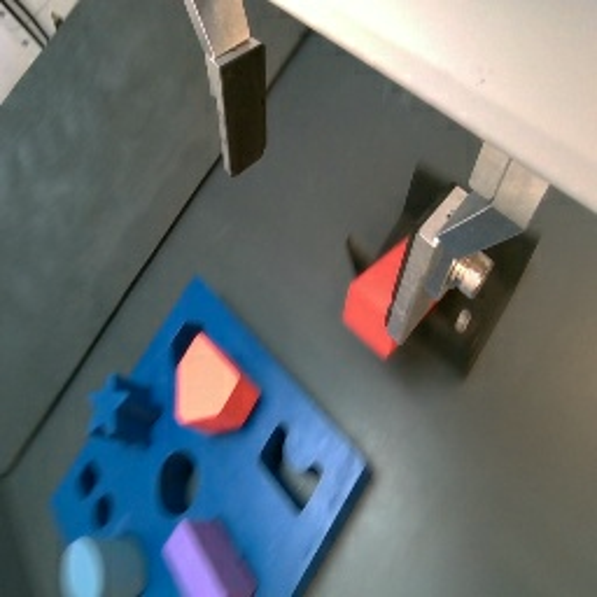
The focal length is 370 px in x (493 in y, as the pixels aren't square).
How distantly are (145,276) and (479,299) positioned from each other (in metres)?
0.40

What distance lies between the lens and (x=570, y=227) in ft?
1.09

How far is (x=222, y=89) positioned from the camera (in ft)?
0.42

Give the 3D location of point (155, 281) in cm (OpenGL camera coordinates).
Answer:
(-17.9, 2.0, -47.9)

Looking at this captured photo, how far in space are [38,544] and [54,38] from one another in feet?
1.45

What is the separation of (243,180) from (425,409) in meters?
0.31

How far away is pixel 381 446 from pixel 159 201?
0.36 metres

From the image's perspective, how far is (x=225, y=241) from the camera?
1.510 ft

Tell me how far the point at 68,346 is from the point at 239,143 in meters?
0.43

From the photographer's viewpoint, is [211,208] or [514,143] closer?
[514,143]

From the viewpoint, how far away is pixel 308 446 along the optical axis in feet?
0.99

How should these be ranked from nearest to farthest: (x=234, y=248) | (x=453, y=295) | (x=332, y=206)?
(x=453, y=295), (x=332, y=206), (x=234, y=248)

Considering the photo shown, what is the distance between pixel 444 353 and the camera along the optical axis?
0.32 meters

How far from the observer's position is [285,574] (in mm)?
277

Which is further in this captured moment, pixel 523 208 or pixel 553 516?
pixel 553 516

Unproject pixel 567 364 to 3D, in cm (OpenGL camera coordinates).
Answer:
(23.0, -4.0, -30.1)

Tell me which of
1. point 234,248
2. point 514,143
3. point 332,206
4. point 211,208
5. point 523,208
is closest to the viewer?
point 514,143

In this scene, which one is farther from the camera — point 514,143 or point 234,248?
point 234,248

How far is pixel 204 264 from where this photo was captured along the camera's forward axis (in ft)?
1.51

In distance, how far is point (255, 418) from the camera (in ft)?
1.06

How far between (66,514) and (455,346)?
0.38m

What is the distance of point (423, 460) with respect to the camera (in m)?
0.32

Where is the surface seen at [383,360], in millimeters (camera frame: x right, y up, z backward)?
(89, -43, -352)
